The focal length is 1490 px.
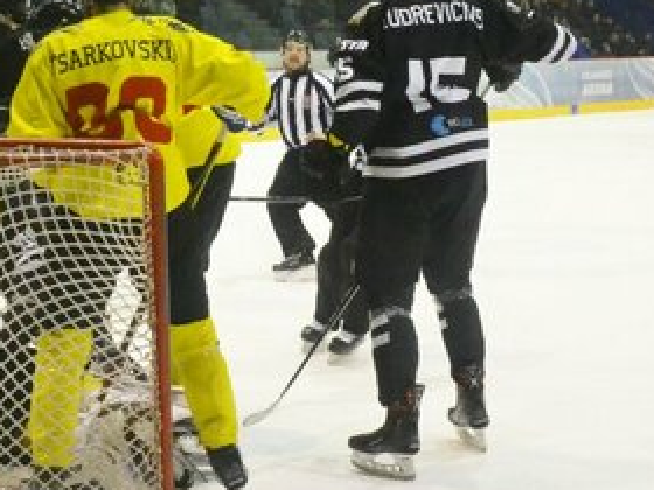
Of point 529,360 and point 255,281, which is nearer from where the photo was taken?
point 529,360

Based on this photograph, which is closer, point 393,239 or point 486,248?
point 393,239

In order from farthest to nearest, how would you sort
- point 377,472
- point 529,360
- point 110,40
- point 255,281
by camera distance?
1. point 255,281
2. point 529,360
3. point 377,472
4. point 110,40

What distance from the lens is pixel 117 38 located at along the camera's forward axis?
3255 mm

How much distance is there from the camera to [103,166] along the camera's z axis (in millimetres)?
3002

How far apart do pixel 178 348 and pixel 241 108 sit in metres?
0.58

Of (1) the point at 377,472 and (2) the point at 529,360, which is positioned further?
(2) the point at 529,360

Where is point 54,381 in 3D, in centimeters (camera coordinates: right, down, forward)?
(-59, 29, 320)

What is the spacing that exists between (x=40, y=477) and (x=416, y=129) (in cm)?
130

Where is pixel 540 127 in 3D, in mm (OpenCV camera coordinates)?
(2349, -1303, 16509)

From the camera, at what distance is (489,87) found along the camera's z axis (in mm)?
4142

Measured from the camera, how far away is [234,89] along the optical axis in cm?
338

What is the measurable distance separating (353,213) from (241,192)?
17.1ft

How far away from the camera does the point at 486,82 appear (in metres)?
4.11

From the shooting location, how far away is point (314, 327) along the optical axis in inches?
218

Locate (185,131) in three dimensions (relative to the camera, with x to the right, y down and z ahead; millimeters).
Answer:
(-339, -272, 3554)

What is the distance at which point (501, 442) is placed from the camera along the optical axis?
4206mm

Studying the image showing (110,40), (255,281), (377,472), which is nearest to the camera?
(110,40)

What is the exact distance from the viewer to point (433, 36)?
12.3 feet

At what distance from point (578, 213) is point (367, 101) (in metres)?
5.72

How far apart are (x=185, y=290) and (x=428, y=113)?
83 centimetres

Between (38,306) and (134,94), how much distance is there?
516 millimetres

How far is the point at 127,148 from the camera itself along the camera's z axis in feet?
9.62
